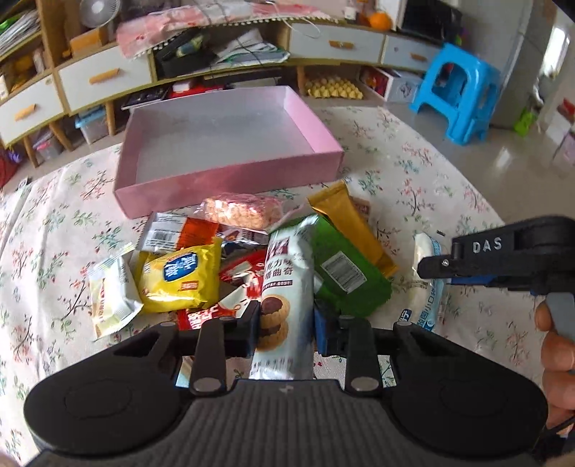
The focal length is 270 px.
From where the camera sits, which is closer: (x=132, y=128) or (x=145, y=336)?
(x=145, y=336)

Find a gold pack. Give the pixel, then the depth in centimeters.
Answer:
[352, 226], 24.6 centimeters

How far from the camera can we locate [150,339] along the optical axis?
0.267 ft

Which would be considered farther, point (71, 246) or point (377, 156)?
point (377, 156)

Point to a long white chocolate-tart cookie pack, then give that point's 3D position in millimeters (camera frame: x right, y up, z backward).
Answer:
(284, 273), at (-1, -16, -149)

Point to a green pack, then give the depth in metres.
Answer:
[345,273], 0.197 metres

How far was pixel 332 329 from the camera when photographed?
0.334ft

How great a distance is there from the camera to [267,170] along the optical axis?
0.897 ft

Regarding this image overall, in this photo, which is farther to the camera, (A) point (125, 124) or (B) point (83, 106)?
(A) point (125, 124)

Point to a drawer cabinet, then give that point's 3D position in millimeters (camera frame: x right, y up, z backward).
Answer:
(104, 79), at (-672, 613, -681)

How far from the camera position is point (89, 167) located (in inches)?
12.00

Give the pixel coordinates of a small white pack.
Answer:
(111,295)

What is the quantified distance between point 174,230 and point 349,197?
17.4cm

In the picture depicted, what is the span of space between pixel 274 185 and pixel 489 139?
1.645 m

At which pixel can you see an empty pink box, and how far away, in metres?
[230,183], 0.272 metres

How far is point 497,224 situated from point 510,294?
112 mm

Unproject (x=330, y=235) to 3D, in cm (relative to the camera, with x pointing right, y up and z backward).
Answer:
(3.7, 0.7, -21.7)

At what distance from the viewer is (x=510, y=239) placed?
94 millimetres

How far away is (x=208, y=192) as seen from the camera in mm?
271

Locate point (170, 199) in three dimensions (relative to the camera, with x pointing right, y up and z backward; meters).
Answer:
(-0.119, 0.047, -0.259)

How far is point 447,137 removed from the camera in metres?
1.077

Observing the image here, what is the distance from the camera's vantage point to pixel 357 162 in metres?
0.345

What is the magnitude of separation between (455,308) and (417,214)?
12.4 cm
